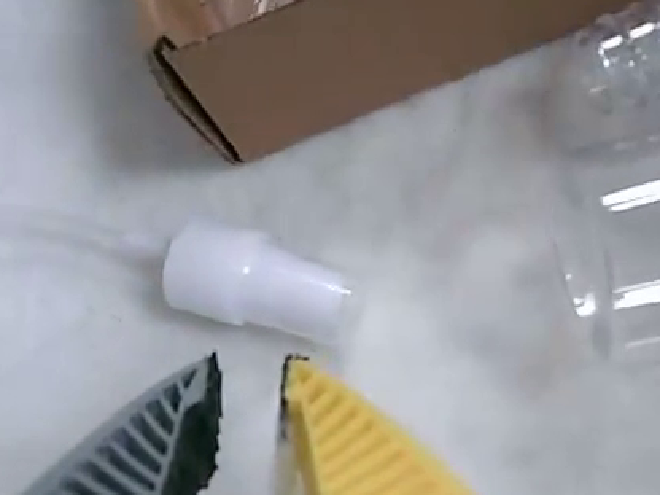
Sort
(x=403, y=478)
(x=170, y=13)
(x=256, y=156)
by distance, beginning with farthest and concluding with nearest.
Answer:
(x=256, y=156), (x=170, y=13), (x=403, y=478)

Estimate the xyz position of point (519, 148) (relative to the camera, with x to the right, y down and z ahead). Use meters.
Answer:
(0.042, -0.022, 0.165)

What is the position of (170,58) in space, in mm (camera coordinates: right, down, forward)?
(-30, -35, 133)

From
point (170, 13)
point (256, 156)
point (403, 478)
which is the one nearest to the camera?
point (403, 478)

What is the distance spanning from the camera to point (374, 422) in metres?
0.111

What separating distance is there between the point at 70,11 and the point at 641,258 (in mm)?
166

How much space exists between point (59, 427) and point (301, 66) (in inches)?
4.00

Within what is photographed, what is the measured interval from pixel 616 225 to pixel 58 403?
13.3 centimetres

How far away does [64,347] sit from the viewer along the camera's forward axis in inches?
6.86

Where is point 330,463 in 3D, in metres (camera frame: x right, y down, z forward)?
(0.000, 0.031, 0.103)

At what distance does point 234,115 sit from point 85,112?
0.063 meters

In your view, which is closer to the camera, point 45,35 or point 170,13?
point 170,13

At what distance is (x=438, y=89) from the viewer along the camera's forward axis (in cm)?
17.4

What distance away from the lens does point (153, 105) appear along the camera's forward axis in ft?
0.627

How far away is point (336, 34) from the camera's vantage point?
0.142m

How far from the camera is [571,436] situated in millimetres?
145

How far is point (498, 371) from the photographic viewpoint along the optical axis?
0.152 metres

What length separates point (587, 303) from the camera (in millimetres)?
152

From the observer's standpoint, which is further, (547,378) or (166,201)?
(166,201)

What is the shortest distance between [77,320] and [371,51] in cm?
9.6

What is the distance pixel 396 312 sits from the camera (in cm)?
16.0

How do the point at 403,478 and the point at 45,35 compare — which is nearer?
the point at 403,478

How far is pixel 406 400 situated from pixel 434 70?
7.4 centimetres
